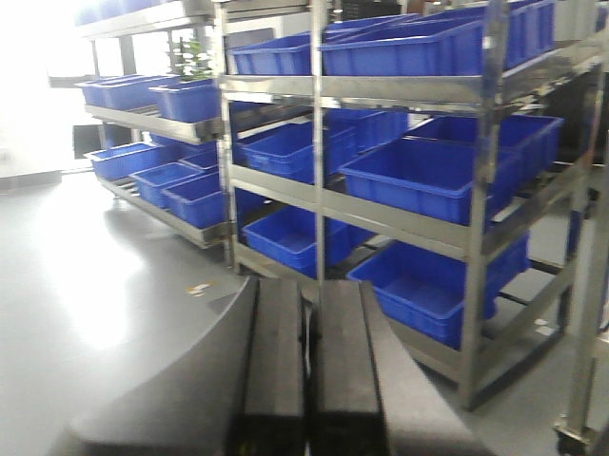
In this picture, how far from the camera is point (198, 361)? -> 0.08m
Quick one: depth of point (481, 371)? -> 1.52m
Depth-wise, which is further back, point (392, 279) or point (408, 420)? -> point (392, 279)
